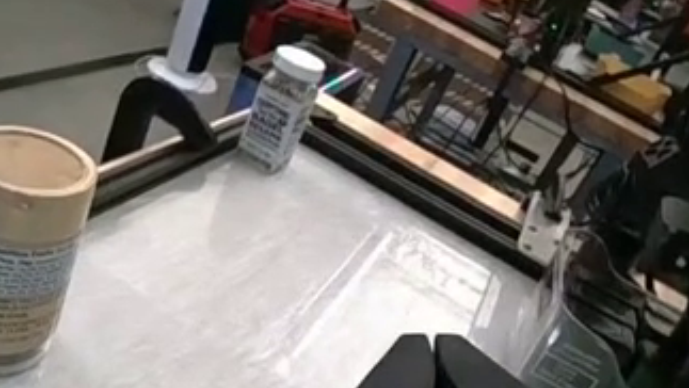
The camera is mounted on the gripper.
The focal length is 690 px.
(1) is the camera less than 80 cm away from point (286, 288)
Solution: Yes.
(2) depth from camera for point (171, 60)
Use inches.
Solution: Roughly 120.1 in.
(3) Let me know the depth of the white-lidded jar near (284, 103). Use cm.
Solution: Roughly 62.7 cm.
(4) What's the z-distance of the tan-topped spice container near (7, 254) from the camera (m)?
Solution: Roughly 0.308 m.
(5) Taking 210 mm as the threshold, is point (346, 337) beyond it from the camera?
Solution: Yes.
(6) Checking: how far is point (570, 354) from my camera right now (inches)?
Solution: Roughly 18.3 in.
